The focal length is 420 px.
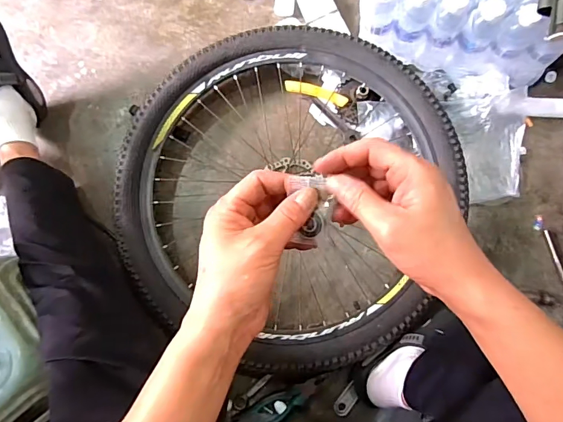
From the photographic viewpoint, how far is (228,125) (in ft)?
2.908

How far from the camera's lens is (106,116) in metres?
0.910

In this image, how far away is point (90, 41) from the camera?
95.3cm

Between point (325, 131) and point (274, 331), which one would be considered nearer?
point (274, 331)

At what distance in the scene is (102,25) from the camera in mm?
958

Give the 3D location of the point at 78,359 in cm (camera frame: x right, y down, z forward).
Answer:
(-26.7, 19.6, 56.5)

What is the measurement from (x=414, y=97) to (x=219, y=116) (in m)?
0.397

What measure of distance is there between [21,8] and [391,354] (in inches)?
42.97

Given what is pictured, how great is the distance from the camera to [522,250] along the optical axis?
2.659 feet

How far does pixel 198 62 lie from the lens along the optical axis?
828 mm

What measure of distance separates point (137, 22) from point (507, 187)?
2.840 feet

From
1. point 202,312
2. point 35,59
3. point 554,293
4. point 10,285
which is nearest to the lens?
point 202,312

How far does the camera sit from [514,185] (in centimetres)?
79.6

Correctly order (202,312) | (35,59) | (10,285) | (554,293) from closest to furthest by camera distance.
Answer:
1. (202,312)
2. (10,285)
3. (554,293)
4. (35,59)

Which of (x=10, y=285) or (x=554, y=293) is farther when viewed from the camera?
(x=554, y=293)

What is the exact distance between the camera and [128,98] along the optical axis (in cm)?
91.4

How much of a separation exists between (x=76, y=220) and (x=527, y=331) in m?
0.728

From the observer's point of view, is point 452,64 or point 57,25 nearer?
point 452,64

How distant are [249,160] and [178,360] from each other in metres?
0.620

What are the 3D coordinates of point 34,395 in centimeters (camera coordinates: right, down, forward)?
(-36.2, 27.2, 63.3)

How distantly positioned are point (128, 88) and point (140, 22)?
160 millimetres

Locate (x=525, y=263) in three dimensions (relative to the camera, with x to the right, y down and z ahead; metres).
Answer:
(0.484, 0.105, 0.806)

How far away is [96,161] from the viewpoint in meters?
0.889
